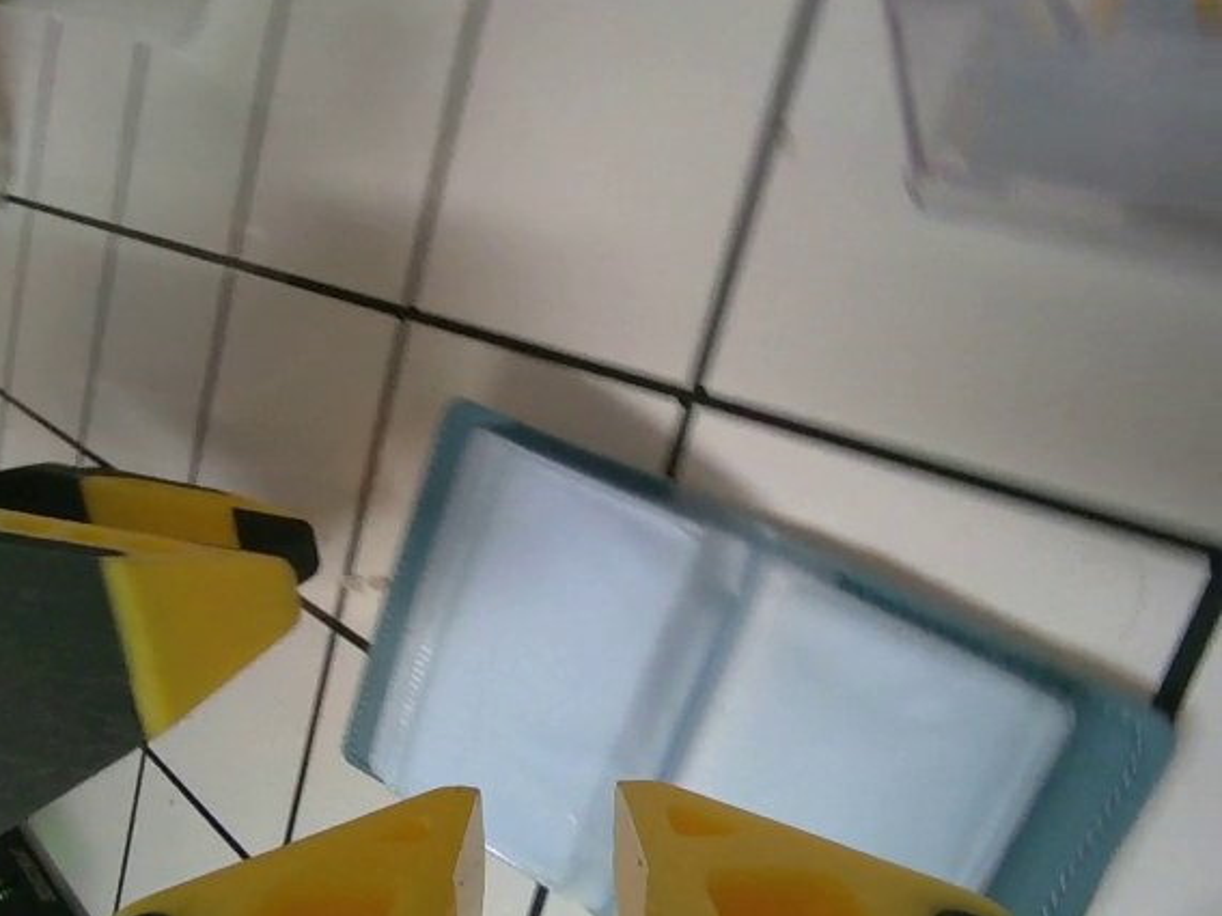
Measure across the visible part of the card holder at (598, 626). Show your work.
Real span ≈ 15.2 cm
Edges: (389, 602), (1096, 884)
Apparent span = √((1096 - 389)² + (884 - 602)²) = 761 px
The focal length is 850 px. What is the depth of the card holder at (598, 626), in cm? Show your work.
Distance from the camera = focal length × real span / apparent span = 850 × 15.2 / 761 = 17.0 cm
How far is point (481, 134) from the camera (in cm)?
23.0
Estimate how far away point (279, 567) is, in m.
0.176
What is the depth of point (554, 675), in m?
0.188
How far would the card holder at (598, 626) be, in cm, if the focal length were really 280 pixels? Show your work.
Distance from the camera = focal length × real span / apparent span = 280 × 15.2 / 761 = 5.6 cm
